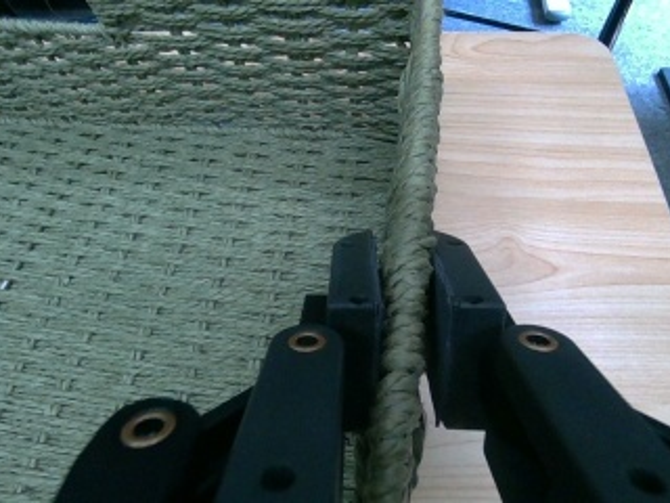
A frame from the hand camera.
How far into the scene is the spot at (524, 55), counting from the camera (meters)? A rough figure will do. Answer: 0.29 m
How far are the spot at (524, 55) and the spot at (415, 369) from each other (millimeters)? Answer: 285 mm
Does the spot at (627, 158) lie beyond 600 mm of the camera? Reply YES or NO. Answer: NO
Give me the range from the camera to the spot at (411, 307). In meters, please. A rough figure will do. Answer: 0.08 m
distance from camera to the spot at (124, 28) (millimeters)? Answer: 214 mm
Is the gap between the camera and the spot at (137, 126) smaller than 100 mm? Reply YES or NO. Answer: NO
